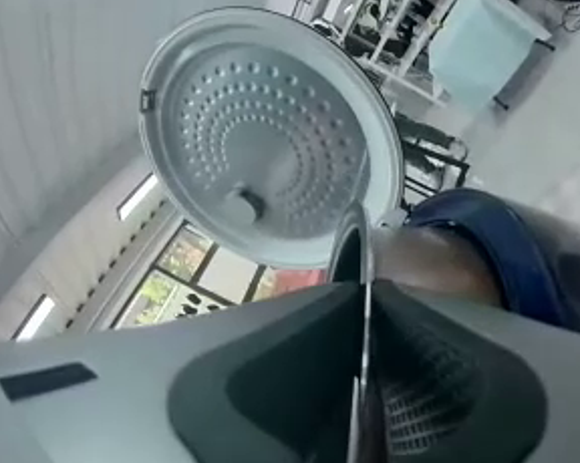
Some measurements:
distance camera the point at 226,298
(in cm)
~463 centimetres
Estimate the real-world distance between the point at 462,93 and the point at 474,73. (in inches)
~7 inches
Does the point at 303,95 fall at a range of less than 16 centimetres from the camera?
nope
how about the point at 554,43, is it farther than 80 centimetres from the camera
yep
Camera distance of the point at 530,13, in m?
~1.48 metres
